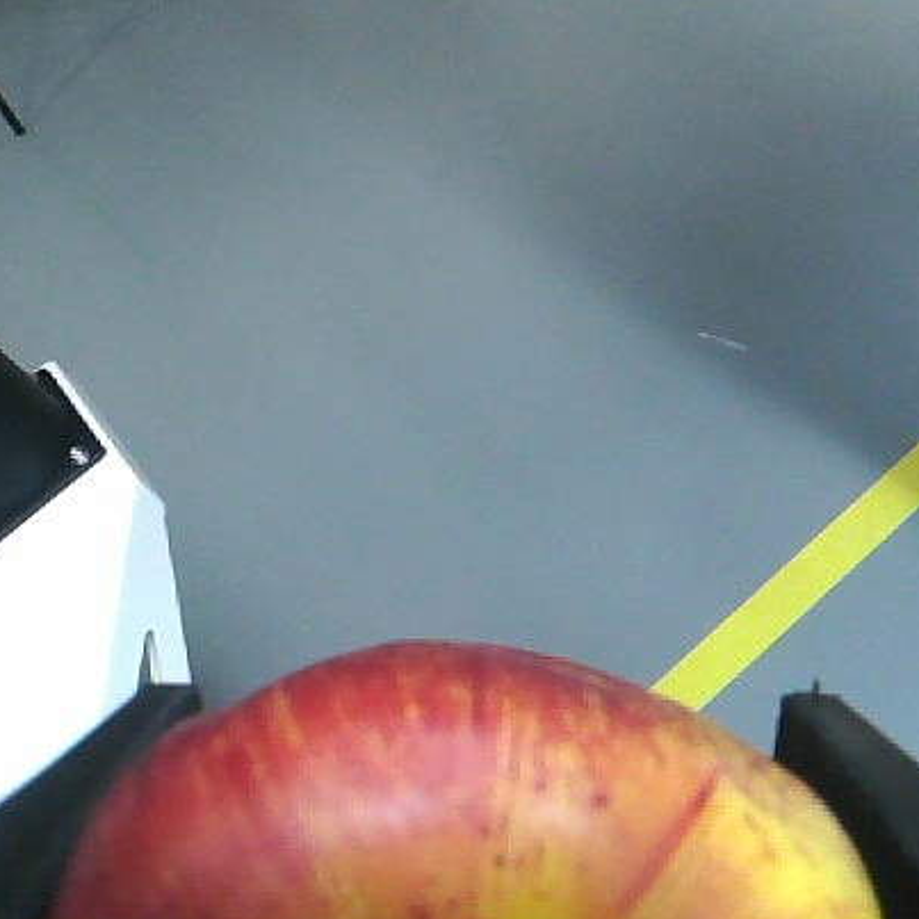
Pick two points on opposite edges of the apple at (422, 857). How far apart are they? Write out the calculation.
Real size ≈ 6.3 cm
Endpoints: (74, 857), (858, 857)
Apparent size = 858 − 74 = 784 px
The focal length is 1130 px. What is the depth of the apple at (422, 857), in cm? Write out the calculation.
Distance = focal length × real size ÷ apparent size = 1130 × 6.3 ÷ 784 = 9.1 cm
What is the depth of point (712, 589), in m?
1.224
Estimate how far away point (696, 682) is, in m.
1.169
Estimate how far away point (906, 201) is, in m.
1.456
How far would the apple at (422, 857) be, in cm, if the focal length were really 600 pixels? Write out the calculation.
Distance = focal length × real size ÷ apparent size = 600 × 6.3 ÷ 784 = 4.8 cm
